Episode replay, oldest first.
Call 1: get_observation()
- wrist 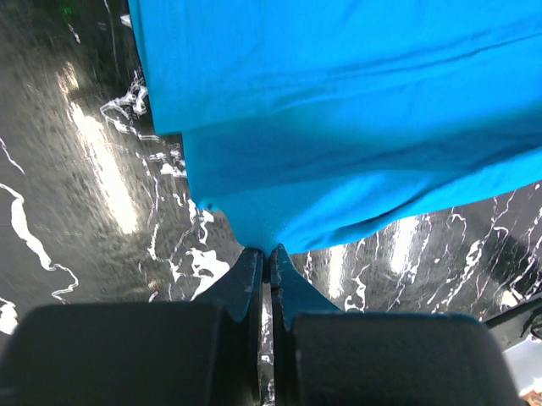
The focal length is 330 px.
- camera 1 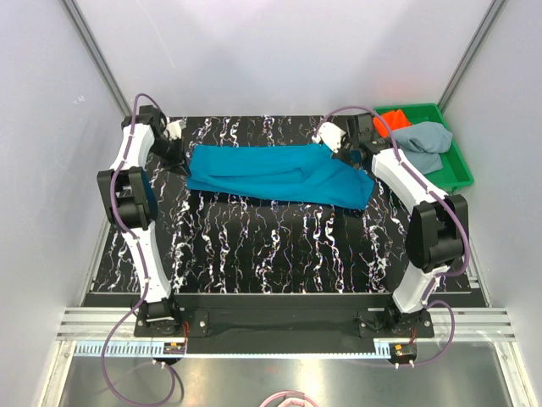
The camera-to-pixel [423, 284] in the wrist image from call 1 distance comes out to 377 mm.
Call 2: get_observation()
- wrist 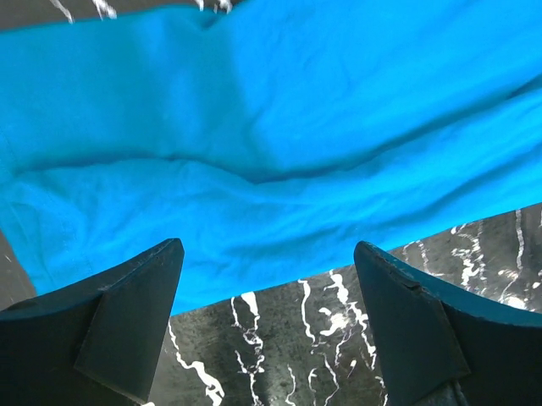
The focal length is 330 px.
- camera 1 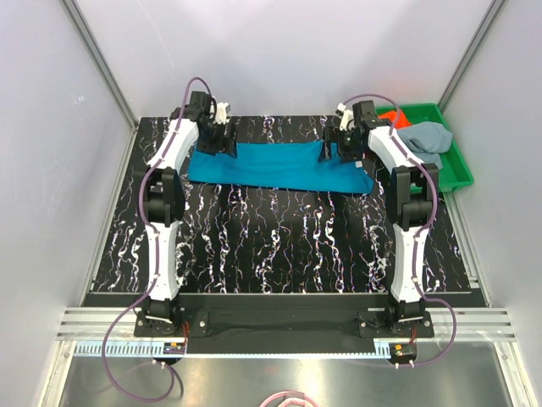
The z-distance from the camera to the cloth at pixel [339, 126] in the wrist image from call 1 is 209 mm.
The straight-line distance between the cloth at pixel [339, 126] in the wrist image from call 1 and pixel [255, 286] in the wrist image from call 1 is 143 mm.
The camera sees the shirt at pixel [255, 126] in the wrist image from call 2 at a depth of 201 mm.
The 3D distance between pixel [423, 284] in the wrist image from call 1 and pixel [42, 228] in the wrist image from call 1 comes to 367 mm.
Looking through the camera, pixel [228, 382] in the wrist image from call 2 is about 269 mm away.
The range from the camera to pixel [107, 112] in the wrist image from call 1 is 160 mm.
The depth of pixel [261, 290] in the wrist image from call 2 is 245 mm.
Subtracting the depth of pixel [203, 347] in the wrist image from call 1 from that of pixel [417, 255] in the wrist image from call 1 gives 296 mm.
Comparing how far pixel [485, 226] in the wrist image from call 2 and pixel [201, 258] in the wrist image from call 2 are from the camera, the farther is pixel [485, 226] in the wrist image from call 2.
